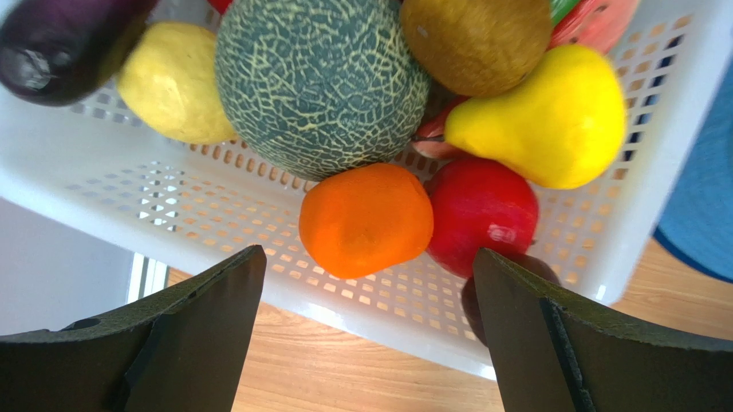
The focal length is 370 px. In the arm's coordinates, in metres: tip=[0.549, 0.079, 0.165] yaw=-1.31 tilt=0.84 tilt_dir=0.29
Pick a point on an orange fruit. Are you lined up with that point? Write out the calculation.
Orange fruit: at (366, 220)
Where the gripper would land if it went straight down: (372, 247)
Gap right in the picture: about -0.003 m
Gap up in the picture: about 0.013 m
Picture right, in the arm's axes = (cos(yaw), sin(yaw)) = (cos(-1.31), sin(-1.31)) = (0.258, -0.966)
Picture up, in the arm's axes = (-sin(yaw), cos(yaw)) = (0.966, 0.258)
Move = gap right * picture right + gap up * picture up = -0.003 * (0.258, -0.966) + 0.013 * (0.966, 0.258) = (0.012, 0.006) m
Goal = tip + move = (0.549, 0.079) + (0.012, 0.006) = (0.561, 0.085) m
Distance to move = sqrt(0.012^2 + 0.006^2) = 0.013 m
Lined up (within 0.02 m)? 0.013 < 0.02, so yes
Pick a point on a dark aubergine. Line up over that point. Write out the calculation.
Dark aubergine: at (60, 38)
Where the gripper would land if it went straight down: (372, 247)
Gap right in the picture: about -0.149 m
Gap up in the picture: about 0.098 m
Picture right, in the arm's axes = (cos(yaw), sin(yaw)) = (cos(-1.31), sin(-1.31)) = (0.258, -0.966)
Picture up, in the arm's axes = (-sin(yaw), cos(yaw)) = (0.966, 0.258)
Move = gap right * picture right + gap up * picture up = -0.149 * (0.258, -0.966) + 0.098 * (0.966, 0.258) = (0.056, 0.169) m
Goal = tip + move = (0.549, 0.079) + (0.056, 0.169) = (0.605, 0.248) m
Distance to move = sqrt(0.056^2 + 0.169^2) = 0.178 m
Lined up already (within 0.02 m)? 0.178 >= 0.02, so no
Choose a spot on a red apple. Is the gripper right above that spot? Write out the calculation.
Red apple: at (480, 213)
Where the gripper would land if it went straight down: (372, 247)
Gap right in the picture: about 0.058 m
Gap up in the picture: about 0.016 m
Picture right, in the arm's axes = (cos(yaw), sin(yaw)) = (cos(-1.31), sin(-1.31)) = (0.258, -0.966)
Picture up, in the arm's axes = (-sin(yaw), cos(yaw)) = (0.966, 0.258)
Move = gap right * picture right + gap up * picture up = 0.058 * (0.258, -0.966) + 0.016 * (0.966, 0.258) = (0.030, -0.052) m
Goal = tip + move = (0.549, 0.079) + (0.030, -0.052) = (0.579, 0.027) m
Distance to move = sqrt(0.030^2 + (-0.052)^2) = 0.060 m
Lined up (within 0.02 m)? 0.060 >= 0.02, so no
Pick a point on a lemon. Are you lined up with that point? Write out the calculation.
Lemon: at (173, 82)
Where the gripper would land if it went straight down: (372, 247)
Gap right in the picture: about -0.106 m
Gap up in the picture: about 0.083 m
Picture right, in the arm's axes = (cos(yaw), sin(yaw)) = (cos(-1.31), sin(-1.31)) = (0.258, -0.966)
Picture up, in the arm's axes = (-sin(yaw), cos(yaw)) = (0.966, 0.258)
Move = gap right * picture right + gap up * picture up = -0.106 * (0.258, -0.966) + 0.083 * (0.966, 0.258) = (0.053, 0.124) m
Goal = tip + move = (0.549, 0.079) + (0.053, 0.124) = (0.602, 0.203) m
Distance to move = sqrt(0.053^2 + 0.124^2) = 0.135 m
Lined up (within 0.02 m)? 0.135 >= 0.02, so no
